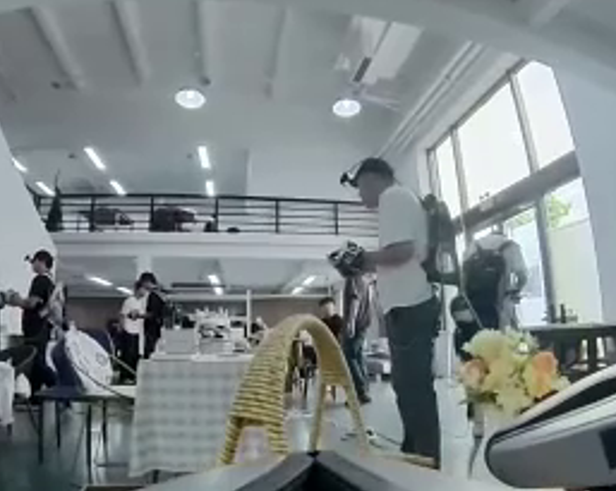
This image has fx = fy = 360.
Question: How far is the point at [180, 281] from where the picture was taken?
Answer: Approximately 19.6ft.

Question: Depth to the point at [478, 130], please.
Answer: About 17.9ft from the camera.

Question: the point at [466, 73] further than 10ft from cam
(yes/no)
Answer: yes

